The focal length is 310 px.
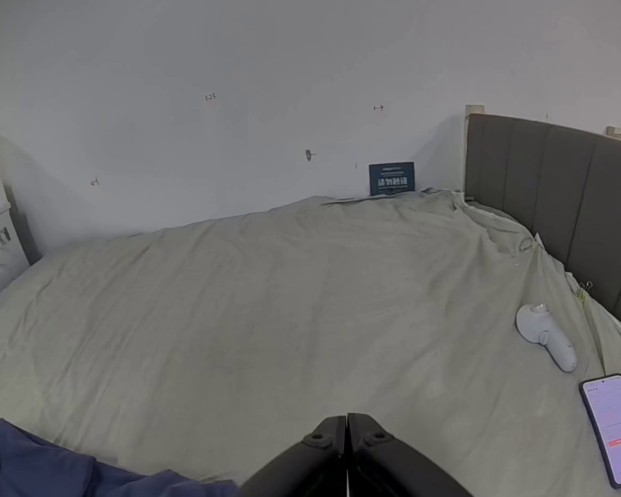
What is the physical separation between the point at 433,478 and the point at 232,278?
670 mm

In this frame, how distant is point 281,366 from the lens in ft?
1.43

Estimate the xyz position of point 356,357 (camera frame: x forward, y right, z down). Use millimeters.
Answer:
(424, 66, 158)

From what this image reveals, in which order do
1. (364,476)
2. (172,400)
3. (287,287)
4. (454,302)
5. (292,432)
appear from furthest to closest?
(287,287) > (454,302) > (172,400) > (292,432) > (364,476)

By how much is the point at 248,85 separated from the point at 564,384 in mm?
1222

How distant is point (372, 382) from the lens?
0.38 meters

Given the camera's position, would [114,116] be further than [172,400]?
Yes

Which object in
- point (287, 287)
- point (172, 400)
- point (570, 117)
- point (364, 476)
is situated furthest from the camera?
point (570, 117)

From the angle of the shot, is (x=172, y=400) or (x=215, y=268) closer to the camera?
(x=172, y=400)

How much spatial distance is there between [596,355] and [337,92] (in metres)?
1.08

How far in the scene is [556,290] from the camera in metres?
0.43

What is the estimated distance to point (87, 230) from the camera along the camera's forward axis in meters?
1.29

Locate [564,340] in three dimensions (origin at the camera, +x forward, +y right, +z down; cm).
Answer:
(32.2, 35.8, 12.3)

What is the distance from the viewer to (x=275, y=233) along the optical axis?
898mm

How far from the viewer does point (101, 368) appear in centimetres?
47.3

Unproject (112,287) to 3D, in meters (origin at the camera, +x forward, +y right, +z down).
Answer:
(0.758, -0.560, 0.092)

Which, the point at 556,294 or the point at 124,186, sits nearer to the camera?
the point at 556,294

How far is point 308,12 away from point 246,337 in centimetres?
107.5

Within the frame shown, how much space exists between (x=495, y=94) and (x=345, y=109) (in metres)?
0.60

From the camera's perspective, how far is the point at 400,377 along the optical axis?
376 mm

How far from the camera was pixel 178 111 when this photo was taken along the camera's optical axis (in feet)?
3.53

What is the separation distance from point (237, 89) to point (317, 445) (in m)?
1.19

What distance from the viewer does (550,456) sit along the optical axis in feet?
0.71
